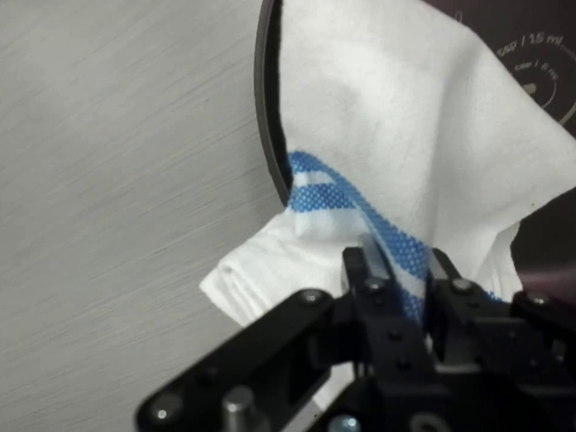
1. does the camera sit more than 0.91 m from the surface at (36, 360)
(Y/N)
N.
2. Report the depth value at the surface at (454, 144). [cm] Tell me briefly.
From where the picture was taken, the surface at (454, 144) is about 15.4 cm away.
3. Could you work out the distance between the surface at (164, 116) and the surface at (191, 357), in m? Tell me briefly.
The distance separating the surface at (164, 116) and the surface at (191, 357) is roughly 0.203 m.
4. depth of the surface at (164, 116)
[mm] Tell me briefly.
The surface at (164, 116) is at a depth of 339 mm.
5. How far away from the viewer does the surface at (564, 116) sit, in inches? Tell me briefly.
The surface at (564, 116) sits 9.9 in from the camera.
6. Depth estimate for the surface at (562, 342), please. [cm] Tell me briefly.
The range from the camera to the surface at (562, 342) is 10.9 cm.
